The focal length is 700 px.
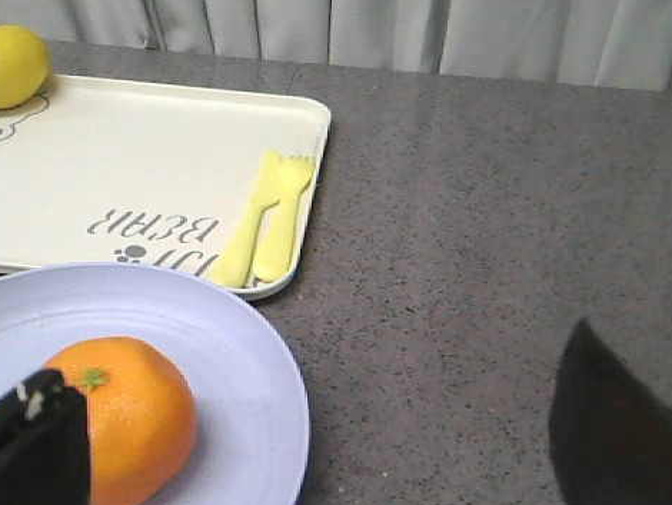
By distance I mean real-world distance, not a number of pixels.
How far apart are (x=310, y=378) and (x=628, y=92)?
0.476 metres

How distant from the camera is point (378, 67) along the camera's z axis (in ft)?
2.303

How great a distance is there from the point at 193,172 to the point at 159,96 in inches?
5.11

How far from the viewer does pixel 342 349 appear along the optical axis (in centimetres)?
39.5

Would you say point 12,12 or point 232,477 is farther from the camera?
point 12,12

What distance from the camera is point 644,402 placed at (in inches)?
3.82

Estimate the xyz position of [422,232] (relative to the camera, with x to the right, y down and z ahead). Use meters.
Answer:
(0.059, -0.014, 0.485)

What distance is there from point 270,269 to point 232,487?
15.0cm

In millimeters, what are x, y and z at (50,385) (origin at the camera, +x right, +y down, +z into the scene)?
(-42, 20, 103)

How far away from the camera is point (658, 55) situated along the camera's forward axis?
2.189 ft

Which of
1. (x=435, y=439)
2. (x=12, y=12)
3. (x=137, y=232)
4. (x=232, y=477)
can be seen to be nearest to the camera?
(x=232, y=477)

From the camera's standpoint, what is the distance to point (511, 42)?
67.4 cm

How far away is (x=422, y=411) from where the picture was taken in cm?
36.4

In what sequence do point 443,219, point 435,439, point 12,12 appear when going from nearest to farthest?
point 435,439 → point 443,219 → point 12,12

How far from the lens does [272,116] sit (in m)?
0.602

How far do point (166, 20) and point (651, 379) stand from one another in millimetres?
546

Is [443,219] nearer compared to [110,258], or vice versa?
[110,258]

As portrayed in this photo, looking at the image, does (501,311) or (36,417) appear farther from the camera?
(501,311)

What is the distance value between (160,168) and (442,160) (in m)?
0.221

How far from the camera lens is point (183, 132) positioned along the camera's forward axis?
0.574 metres

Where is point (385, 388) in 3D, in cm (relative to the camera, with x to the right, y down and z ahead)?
(2.6, 7.1, 37.5)

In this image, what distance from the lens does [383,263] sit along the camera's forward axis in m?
0.456

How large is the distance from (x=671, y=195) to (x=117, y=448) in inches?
17.47
